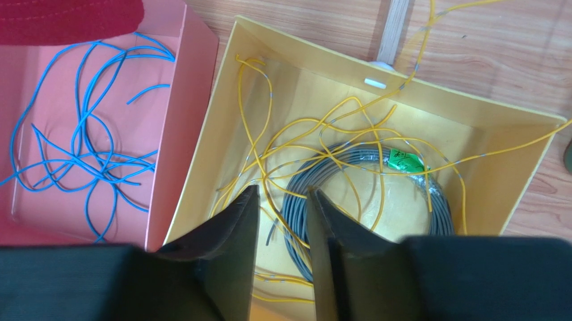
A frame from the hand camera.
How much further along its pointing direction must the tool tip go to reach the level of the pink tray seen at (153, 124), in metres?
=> 0.097 metres
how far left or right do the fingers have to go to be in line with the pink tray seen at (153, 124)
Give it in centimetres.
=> left 10.9 centimetres
